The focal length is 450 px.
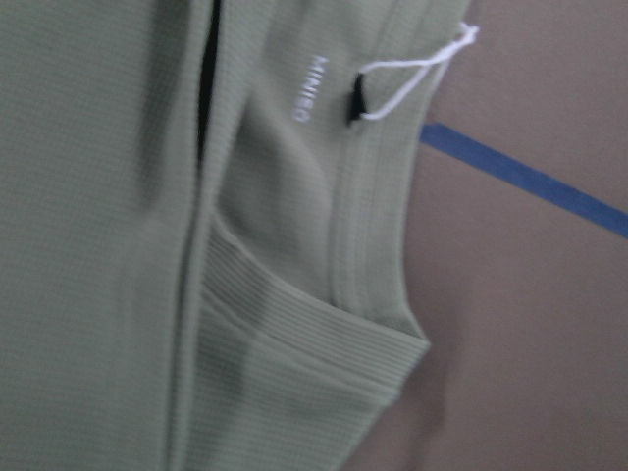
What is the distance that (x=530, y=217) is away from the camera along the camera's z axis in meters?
0.181

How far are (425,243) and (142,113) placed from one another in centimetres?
10.9

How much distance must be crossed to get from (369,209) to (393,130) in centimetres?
3.1

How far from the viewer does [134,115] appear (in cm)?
14.6

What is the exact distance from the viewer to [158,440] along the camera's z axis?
14.4 centimetres

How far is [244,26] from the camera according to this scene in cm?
15.5

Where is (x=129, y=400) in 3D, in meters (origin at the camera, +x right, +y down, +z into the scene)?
(-0.059, 0.053, 0.143)

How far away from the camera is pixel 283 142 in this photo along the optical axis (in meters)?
0.156

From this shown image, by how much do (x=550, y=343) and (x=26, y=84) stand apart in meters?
0.209

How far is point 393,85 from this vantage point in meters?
0.165

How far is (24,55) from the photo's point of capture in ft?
0.459

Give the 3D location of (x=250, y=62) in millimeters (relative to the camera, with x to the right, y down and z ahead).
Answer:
(-22, -59, 155)

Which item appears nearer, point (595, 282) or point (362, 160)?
point (362, 160)

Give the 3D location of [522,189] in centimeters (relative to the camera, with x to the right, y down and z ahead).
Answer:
(8.3, -1.8, 18.1)

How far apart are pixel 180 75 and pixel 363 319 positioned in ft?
0.341

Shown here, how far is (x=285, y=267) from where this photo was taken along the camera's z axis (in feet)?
0.515

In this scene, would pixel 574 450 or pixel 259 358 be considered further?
pixel 574 450

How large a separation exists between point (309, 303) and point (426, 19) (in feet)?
0.376

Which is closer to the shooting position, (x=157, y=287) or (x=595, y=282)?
(x=157, y=287)

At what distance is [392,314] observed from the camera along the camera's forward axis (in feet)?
0.539

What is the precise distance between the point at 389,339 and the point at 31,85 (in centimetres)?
14.3
